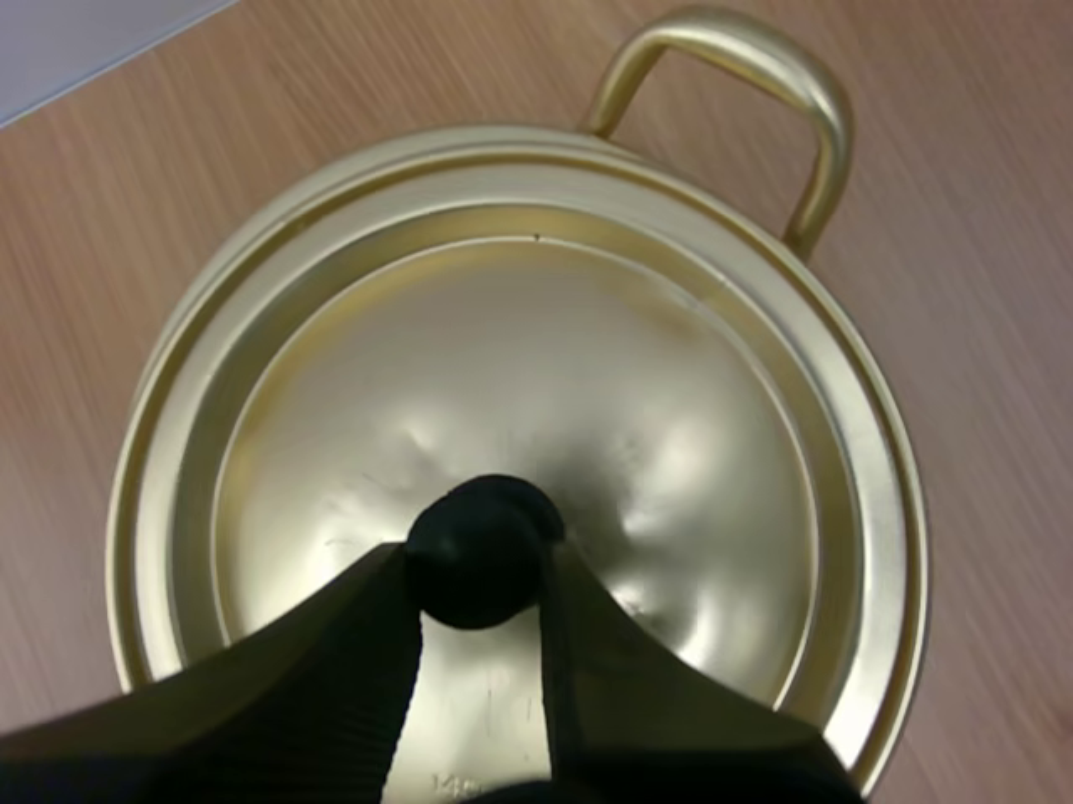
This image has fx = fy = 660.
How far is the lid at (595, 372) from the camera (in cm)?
13.8
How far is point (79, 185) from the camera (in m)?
0.227
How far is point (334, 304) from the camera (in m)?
0.147
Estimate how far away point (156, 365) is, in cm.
14.2
